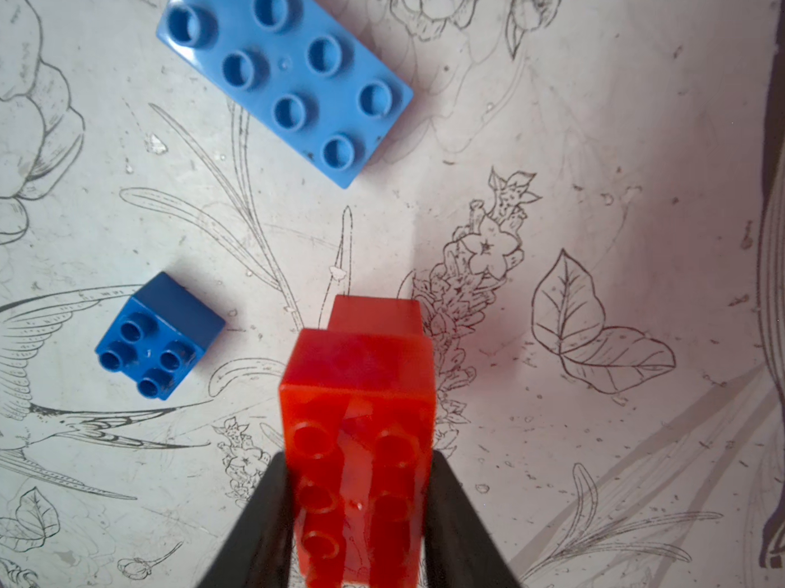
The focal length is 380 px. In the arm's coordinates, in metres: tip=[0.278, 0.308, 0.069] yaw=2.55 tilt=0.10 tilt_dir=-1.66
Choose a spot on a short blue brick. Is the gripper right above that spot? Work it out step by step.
Short blue brick: at (248, 29)
Going straight down, the gripper lands at: (358, 475)
Gap right in the image ≈ -0.031 m
Gap up in the image ≈ 0.098 m
Image right, in the arm's axes = (cos(yaw), sin(yaw)) = (cos(2.55), sin(2.55)) = (-0.830, 0.558)
Image up, in the arm's axes = (-sin(yaw), cos(yaw)) = (-0.558, -0.830)
Move = gap right * image right + gap up * image up = -0.031 * (-0.830, 0.558) + 0.098 * (-0.558, -0.830) = (-0.029, -0.099) m
New position = tip + move = (0.278, 0.308) + (-0.029, -0.099) = (0.249, 0.209) m
Distance to move = sqrt((-0.029)^2 + (-0.099)^2) = 0.103 m
Lined up (within 0.02 m)? 0.103 >= 0.02, so no
